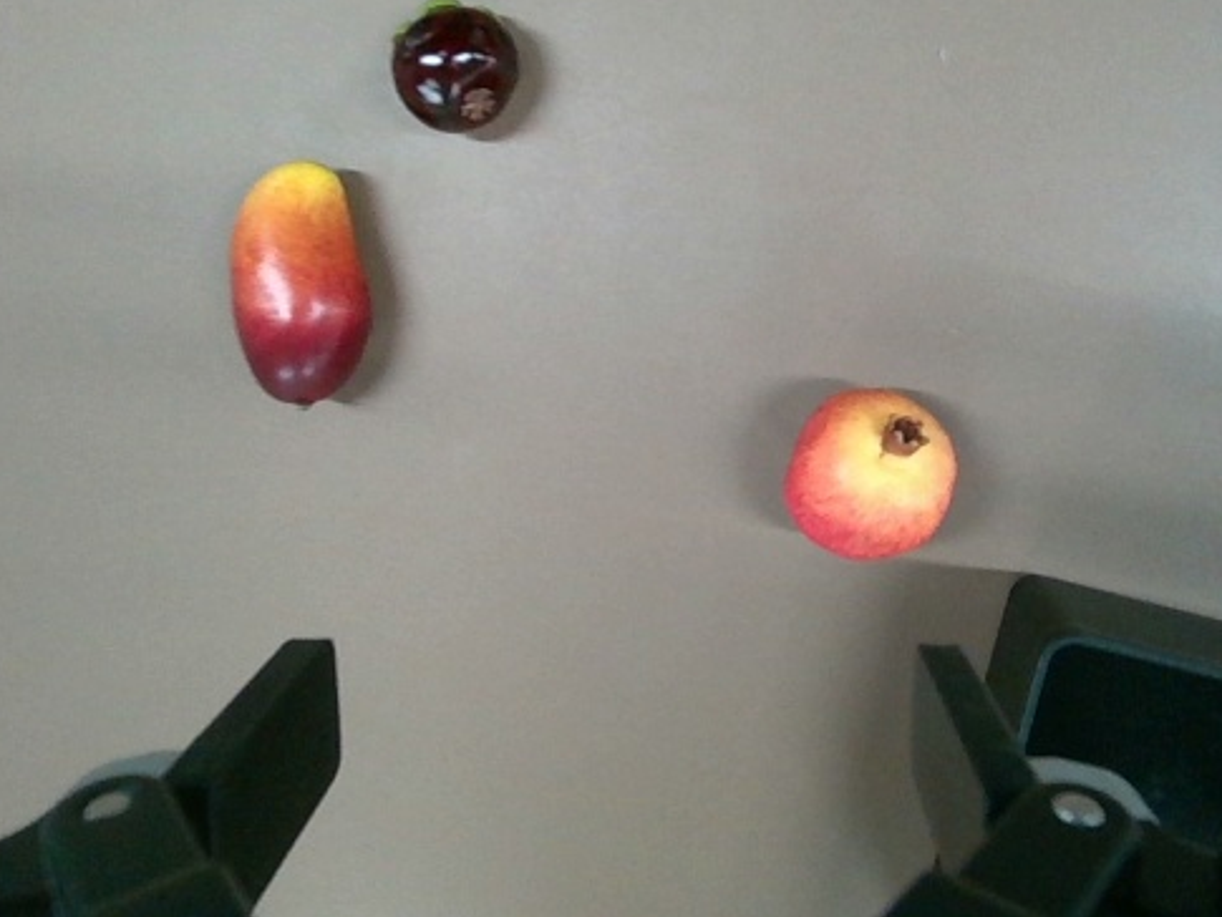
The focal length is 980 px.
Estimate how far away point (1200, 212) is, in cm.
46.3
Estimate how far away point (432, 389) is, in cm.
52.3
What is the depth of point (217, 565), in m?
0.551
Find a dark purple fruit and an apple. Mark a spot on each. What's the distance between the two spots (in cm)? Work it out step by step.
Dark purple fruit: at (457, 64), depth ≈ 45.5 cm
Apple: at (870, 477), depth ≈ 42.3 cm
Offset in the image plane ≈ 26.5 cm
Depth offset = 45.5 - 42.3 = 3.2 cm
Straight-line distance = √(offset in the image plane² + depth offset²) = √(26.5² + 3.2²) = 26.7 cm
